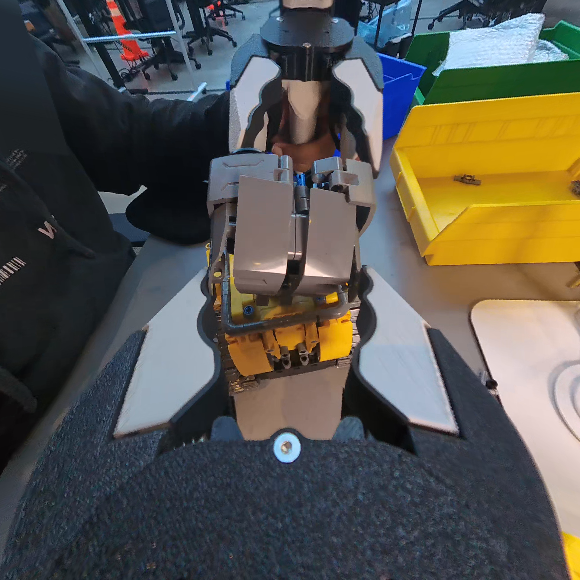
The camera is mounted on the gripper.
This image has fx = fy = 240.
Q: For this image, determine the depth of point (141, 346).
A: Approximately 3.2 inches.
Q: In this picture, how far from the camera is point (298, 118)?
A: Approximately 8.4 inches.
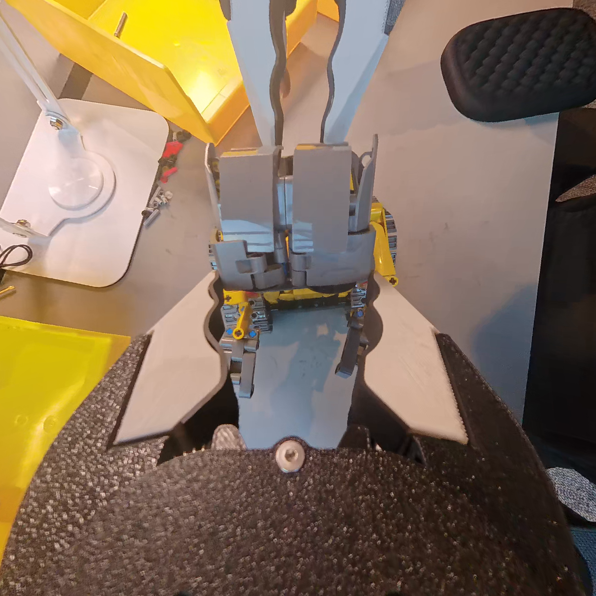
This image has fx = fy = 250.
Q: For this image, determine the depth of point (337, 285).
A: Approximately 5.4 inches.
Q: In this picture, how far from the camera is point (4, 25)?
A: Approximately 7.9 inches.
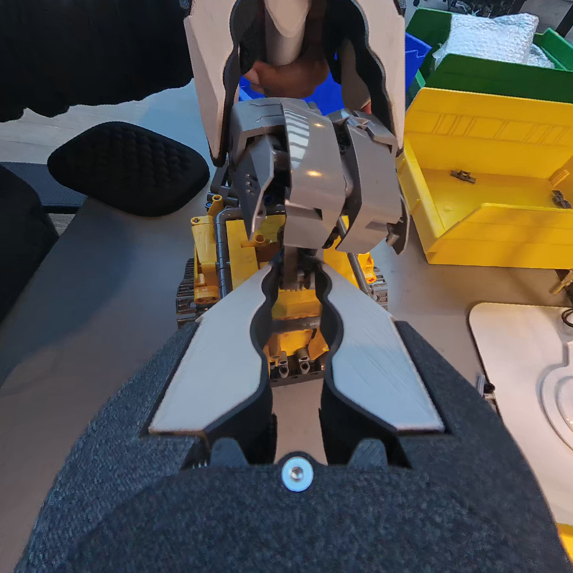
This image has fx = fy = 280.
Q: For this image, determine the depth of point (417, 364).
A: Approximately 3.0 inches.
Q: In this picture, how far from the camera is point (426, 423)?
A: Approximately 2.4 inches.
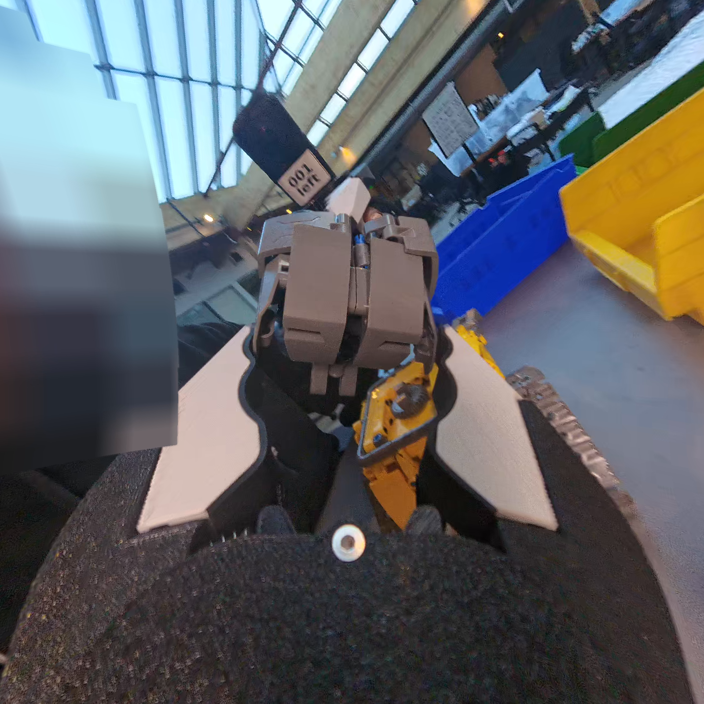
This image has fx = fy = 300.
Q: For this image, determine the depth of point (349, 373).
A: Approximately 5.8 inches.
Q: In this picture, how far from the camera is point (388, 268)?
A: Approximately 4.6 inches.
